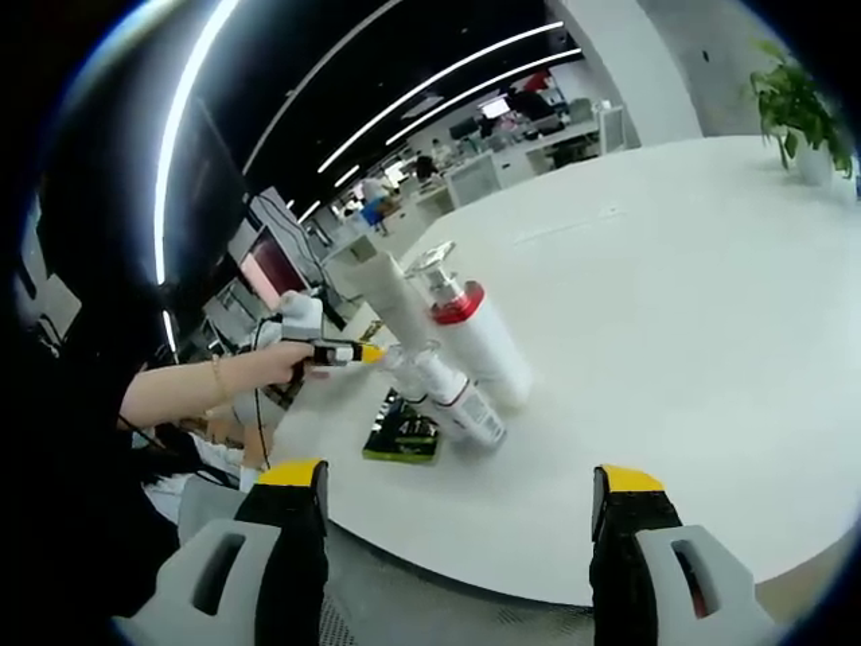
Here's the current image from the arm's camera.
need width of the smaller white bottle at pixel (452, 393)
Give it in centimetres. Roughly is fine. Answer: About 3 cm
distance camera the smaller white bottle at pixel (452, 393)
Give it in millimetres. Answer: About 203 mm
